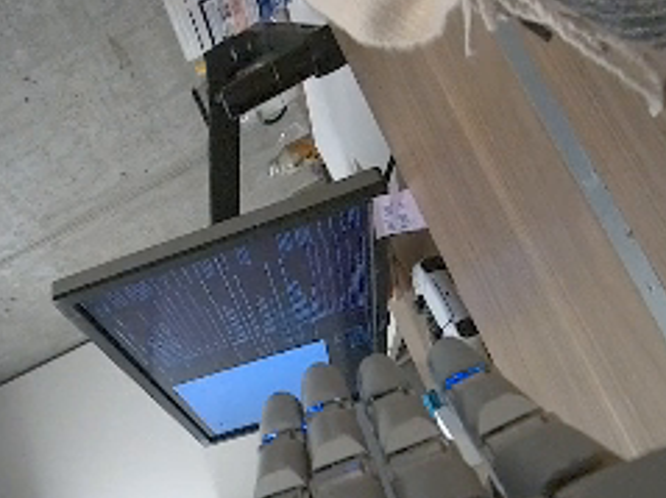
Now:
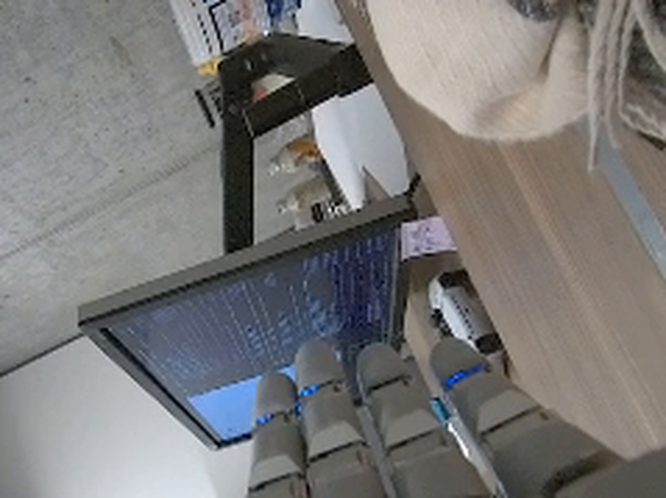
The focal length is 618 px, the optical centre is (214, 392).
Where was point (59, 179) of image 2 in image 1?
[62, 180]
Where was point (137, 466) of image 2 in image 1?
[141, 471]
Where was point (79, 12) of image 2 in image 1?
[77, 11]
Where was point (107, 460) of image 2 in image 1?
[111, 464]
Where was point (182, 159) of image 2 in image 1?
[185, 163]
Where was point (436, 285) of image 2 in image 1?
[418, 271]
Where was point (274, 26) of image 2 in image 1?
[263, 19]
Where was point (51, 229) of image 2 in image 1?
[55, 231]
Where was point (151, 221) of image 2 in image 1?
[156, 225]
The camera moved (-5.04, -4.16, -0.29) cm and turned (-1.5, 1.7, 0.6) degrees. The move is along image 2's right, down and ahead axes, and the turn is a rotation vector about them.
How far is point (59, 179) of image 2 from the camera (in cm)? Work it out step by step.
Match in image 1: (62, 180)
Lens distortion: small, but non-square pixels can throw off triangulation
Depth ≈ 158.6 cm
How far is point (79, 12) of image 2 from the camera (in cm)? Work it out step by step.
Match in image 1: (77, 11)
Lens distortion: small, but non-square pixels can throw off triangulation
Depth ≈ 115.6 cm
